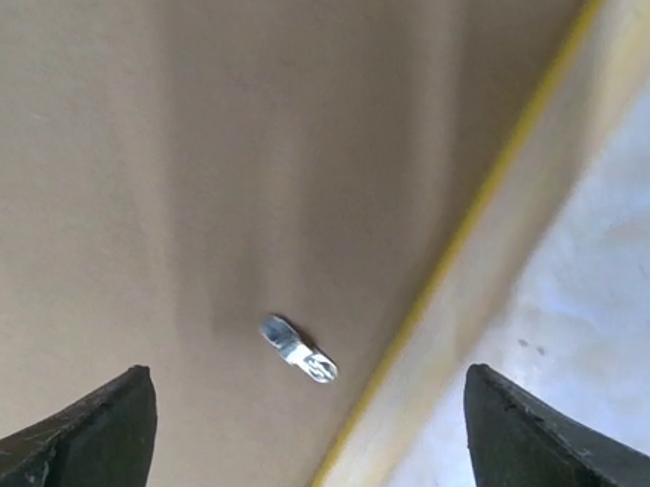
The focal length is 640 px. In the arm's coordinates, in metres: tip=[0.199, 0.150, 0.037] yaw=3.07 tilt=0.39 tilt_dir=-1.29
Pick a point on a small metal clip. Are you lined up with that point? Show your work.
Small metal clip: at (302, 356)
Spot straight below the gripper: (325, 318)
Offset right in the picture: about -0.005 m
Offset up in the picture: about -0.009 m
Picture right, in the arm's axes = (cos(yaw), sin(yaw)) = (cos(3.07), sin(3.07)) = (-0.997, 0.072)
Picture up, in the arm's axes = (-sin(yaw), cos(yaw)) = (-0.072, -0.997)
Move = offset right * picture right + offset up * picture up = -0.005 * (-0.997, 0.072) + (-0.009) * (-0.072, -0.997) = (0.006, 0.009) m
New position = tip + move = (0.199, 0.150) + (0.006, 0.009) = (0.205, 0.159) m
Distance to move = sqrt(0.006^2 + 0.009^2) = 0.011 m
Lined up (within 0.02 m)? 0.011 < 0.02, so yes
